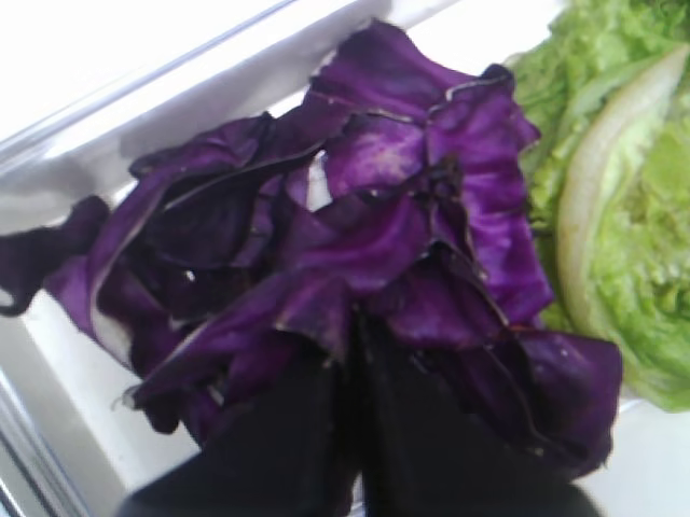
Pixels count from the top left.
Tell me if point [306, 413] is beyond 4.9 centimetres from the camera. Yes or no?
yes
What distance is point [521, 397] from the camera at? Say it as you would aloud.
twelve centimetres
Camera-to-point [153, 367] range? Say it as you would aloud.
eleven centimetres
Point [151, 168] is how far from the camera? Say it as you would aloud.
twelve centimetres
